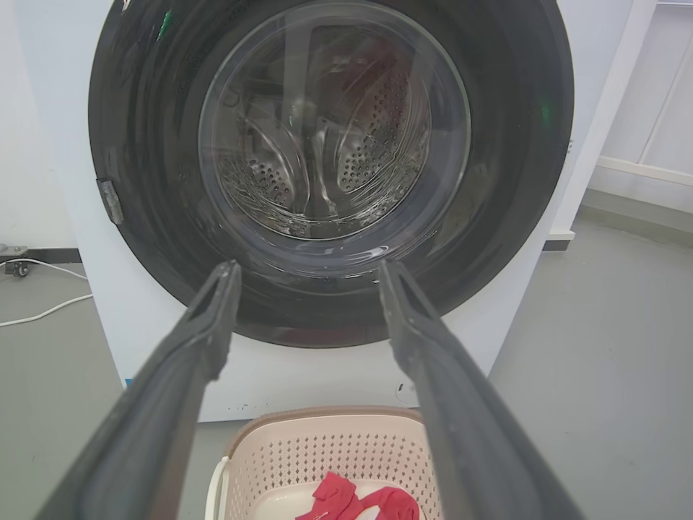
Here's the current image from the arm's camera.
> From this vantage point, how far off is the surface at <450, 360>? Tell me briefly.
0.067 metres.
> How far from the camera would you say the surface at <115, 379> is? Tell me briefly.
Close to 0.674 metres.
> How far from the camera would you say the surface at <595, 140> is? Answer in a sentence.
That's 1.120 metres.
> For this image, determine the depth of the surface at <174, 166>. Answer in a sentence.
The surface at <174, 166> sits about 0.363 metres away.
